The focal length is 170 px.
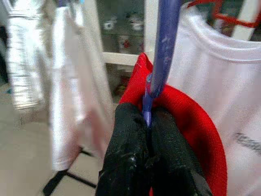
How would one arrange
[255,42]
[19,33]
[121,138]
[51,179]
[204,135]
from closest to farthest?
[121,138] → [204,135] → [255,42] → [19,33] → [51,179]

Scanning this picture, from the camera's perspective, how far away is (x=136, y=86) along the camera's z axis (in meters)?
0.095

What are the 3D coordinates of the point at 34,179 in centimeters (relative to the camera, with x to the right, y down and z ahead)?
(-49.0, 41.9, 84.0)

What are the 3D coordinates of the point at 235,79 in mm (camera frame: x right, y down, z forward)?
(174, -28, 275)

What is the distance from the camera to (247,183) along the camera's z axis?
0.304 metres

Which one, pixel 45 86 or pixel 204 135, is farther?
pixel 45 86

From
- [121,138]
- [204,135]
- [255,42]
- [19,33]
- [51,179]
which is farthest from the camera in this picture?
[51,179]

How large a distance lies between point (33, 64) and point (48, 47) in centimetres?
5.3

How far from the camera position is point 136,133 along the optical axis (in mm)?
64

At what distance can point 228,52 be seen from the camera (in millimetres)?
278

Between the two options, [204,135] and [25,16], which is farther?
[25,16]

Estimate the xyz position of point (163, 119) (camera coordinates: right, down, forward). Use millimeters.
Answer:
(15, 10, 75)

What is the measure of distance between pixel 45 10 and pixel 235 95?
376 millimetres

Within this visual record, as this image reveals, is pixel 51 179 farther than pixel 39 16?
Yes

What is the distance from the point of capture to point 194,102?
0.088 metres

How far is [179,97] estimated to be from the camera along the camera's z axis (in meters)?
0.086

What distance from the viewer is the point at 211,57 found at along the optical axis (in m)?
0.302

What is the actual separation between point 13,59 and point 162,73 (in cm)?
35.8

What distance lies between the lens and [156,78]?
0.064 meters

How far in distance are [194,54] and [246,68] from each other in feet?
0.320

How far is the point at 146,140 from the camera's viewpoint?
0.233ft

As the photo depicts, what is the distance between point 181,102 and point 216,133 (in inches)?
0.90

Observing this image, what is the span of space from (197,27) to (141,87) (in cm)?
28.7
